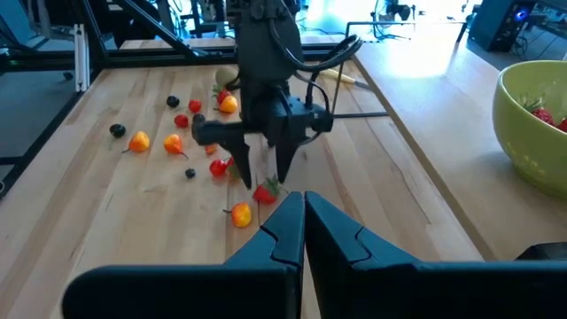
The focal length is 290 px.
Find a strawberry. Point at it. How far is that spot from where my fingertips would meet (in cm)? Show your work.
Where the fingertips would meet: pixel (307, 208), depth ≈ 10.9 cm
Strawberry: pixel (264, 195), depth ≈ 40.0 cm
Ahead = object depth − fingertip depth = 40.0 − 10.9 = 29.1 cm
Right of the fingertips ≈ -3.2 cm
Down from the fingertips ≈ 3.1 cm
Straight-line distance = √(ahead² + right² + down²) = √(29.1² + (-3.2)² + 3.1²) = 29.4 cm
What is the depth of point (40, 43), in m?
0.735
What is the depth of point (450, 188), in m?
0.239
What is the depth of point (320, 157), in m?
0.481
